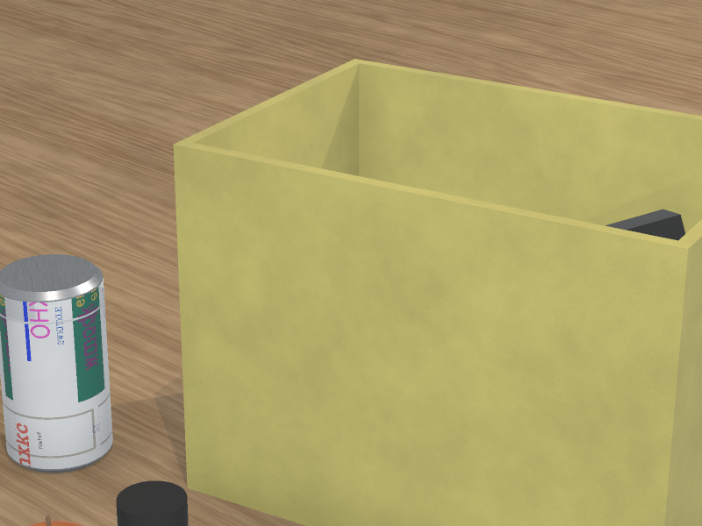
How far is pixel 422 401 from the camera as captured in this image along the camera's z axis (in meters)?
0.92

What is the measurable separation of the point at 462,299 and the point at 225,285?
15.1 cm

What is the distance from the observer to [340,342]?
0.93 m

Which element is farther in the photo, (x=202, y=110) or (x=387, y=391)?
(x=202, y=110)

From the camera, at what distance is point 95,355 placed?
1.03 m

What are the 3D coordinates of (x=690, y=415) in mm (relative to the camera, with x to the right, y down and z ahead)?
(173, 77, 866)

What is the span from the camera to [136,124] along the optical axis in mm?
1682

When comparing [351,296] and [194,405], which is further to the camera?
[194,405]

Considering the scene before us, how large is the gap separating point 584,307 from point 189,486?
304 mm

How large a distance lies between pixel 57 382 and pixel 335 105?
0.809 ft

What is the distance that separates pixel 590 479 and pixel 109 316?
0.49 m

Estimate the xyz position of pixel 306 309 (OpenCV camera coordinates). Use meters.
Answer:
(-0.024, 0.025, 0.937)

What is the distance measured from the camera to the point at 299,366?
3.128ft

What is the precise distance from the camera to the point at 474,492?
920 mm

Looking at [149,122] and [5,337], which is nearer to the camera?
[5,337]

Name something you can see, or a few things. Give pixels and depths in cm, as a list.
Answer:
- can [54,363]: 101.5 cm

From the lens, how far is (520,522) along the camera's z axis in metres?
0.91

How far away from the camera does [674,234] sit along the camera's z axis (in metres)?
0.95
